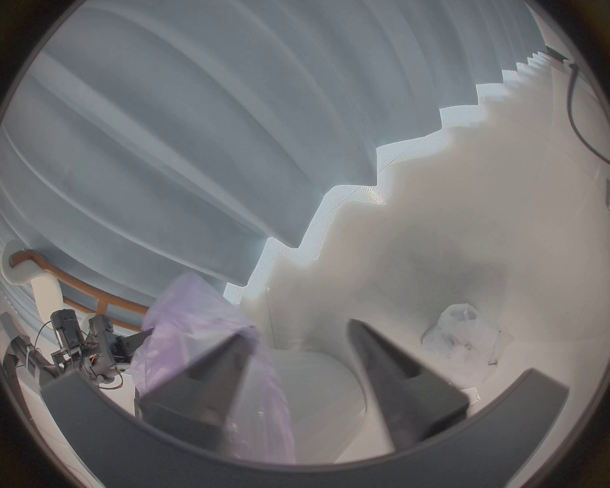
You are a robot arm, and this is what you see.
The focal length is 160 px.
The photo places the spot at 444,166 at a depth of 26.0 centimetres.
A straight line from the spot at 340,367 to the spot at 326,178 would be 38.7 centimetres long.
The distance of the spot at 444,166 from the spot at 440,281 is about 24.6 centimetres.
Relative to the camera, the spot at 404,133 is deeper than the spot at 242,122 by 6.0 centimetres.
